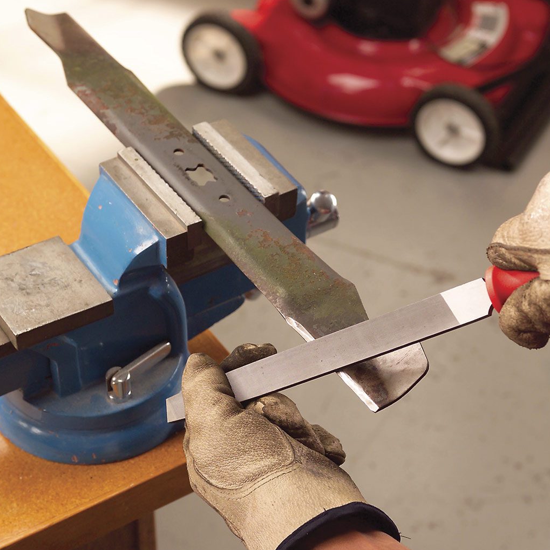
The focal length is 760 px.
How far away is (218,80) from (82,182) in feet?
2.16

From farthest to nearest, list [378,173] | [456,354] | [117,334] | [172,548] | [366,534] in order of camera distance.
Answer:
[378,173] → [456,354] → [172,548] → [117,334] → [366,534]

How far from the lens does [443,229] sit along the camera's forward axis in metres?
2.26

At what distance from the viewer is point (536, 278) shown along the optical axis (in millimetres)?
661

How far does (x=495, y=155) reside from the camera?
2377mm

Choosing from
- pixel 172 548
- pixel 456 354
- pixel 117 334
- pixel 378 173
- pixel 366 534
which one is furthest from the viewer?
pixel 378 173

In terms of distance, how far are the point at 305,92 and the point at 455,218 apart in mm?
663

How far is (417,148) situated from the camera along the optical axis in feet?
8.36

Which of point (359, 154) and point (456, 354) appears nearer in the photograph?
point (456, 354)

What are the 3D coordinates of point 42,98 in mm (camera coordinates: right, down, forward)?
(-796, -606, 2647)

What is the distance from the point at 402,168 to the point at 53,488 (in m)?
1.81

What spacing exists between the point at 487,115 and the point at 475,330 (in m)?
0.66

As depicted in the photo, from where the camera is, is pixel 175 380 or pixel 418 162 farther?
pixel 418 162

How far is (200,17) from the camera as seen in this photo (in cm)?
256

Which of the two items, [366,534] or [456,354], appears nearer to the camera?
[366,534]

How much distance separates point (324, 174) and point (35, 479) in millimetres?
1683

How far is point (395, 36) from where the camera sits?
99.3 inches

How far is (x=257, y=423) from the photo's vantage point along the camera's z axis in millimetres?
736

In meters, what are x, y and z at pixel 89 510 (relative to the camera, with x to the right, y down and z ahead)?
(-0.21, 0.27, 0.86)

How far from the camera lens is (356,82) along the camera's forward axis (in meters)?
2.43

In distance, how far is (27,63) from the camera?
2794 mm

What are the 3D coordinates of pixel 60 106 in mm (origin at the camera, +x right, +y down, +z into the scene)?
(-729, -571, 2615)

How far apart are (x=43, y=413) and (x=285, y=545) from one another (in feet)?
1.14
